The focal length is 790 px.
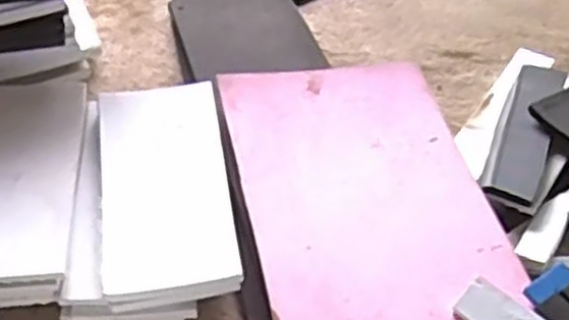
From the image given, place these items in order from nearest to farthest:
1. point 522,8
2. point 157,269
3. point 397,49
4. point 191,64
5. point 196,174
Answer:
point 157,269 → point 196,174 → point 191,64 → point 397,49 → point 522,8

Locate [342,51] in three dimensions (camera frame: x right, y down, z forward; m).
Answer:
(0.085, -0.160, 1.154)

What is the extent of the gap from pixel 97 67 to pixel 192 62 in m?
0.15

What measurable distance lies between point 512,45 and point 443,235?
1.517 feet

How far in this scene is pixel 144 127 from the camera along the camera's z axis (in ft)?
3.04

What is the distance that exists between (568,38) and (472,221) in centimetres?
48.9

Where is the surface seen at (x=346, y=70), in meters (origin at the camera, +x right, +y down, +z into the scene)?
(0.082, -0.117, 1.034)

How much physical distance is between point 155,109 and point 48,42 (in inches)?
6.85

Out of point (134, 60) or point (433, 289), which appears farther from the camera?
point (134, 60)

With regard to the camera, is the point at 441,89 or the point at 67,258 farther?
the point at 441,89

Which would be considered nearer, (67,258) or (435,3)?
(67,258)

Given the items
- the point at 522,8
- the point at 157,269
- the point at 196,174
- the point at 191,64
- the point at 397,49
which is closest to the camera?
the point at 157,269

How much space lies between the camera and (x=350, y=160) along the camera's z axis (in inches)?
36.26

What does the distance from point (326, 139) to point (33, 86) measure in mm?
375

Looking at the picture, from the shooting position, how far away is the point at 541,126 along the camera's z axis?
984 millimetres

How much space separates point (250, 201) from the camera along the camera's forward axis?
86.1 centimetres

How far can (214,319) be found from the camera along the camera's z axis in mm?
804

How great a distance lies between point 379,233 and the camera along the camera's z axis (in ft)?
2.79

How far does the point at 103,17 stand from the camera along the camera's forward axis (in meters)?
1.18

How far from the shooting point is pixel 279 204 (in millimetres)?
866

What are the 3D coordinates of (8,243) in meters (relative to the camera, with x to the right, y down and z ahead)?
(-0.282, 0.085, 0.801)

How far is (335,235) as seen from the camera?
33.07 inches

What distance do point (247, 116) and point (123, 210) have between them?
0.20 m
